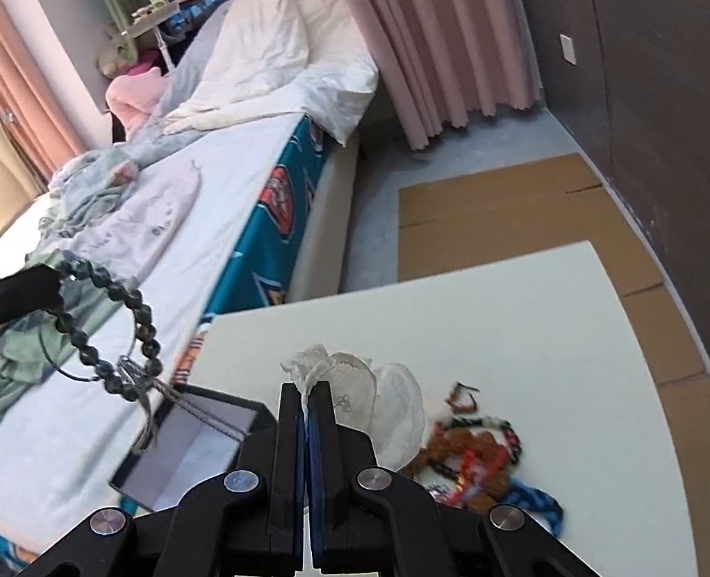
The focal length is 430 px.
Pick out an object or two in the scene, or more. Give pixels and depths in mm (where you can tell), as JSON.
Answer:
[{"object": "dark beaded bracelet", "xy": [117, 327]}, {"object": "clear pouch", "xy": [363, 386]}, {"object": "black box", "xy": [190, 445], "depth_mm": 364}]

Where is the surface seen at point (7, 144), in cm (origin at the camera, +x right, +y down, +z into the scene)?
(-201.8, -86.8, 180.2)

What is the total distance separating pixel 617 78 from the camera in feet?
2.745

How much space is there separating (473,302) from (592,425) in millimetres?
168

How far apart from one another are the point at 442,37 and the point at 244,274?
130.2cm

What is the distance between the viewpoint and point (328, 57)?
1.434m

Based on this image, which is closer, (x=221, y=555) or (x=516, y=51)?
(x=221, y=555)

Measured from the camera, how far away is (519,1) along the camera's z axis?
52.07 inches

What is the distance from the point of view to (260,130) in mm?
1083

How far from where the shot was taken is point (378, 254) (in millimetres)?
1265

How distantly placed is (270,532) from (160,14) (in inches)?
85.96

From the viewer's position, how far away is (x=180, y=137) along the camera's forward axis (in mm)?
1290

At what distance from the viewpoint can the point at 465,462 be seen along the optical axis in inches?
10.02

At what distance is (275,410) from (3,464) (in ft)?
1.438

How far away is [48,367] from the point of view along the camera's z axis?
0.536m

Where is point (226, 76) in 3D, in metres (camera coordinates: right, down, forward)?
(-0.465, -0.808, 1.430)

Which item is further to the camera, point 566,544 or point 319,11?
point 319,11

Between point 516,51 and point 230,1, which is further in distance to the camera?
point 230,1
